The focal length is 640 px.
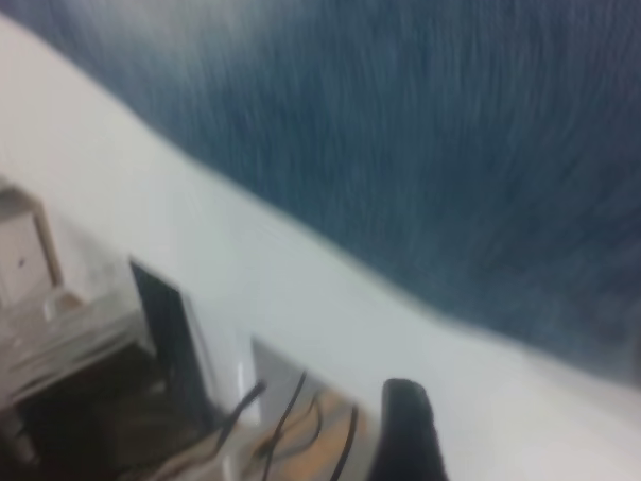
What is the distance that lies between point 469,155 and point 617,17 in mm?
50

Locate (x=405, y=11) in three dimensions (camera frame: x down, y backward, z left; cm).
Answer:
(-6.0, -17.0, -2.2)

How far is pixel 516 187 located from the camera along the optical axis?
16.8 cm

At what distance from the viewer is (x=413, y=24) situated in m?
0.17

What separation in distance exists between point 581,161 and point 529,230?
0.081ft

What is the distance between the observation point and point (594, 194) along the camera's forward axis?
0.15 meters

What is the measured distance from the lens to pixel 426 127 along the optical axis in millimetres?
181

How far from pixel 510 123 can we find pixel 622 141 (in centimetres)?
2.7

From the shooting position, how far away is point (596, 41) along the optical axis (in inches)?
5.53

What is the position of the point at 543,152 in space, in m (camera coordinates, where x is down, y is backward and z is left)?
(-0.021, -0.159, -0.054)

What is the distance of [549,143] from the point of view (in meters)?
0.16

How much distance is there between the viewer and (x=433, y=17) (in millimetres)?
166

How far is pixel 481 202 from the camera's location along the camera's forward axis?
17.8 centimetres

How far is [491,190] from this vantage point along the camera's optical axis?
0.17 meters

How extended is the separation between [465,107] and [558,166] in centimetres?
2.8

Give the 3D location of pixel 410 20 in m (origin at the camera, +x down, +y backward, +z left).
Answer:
(-0.057, -0.171, -0.023)
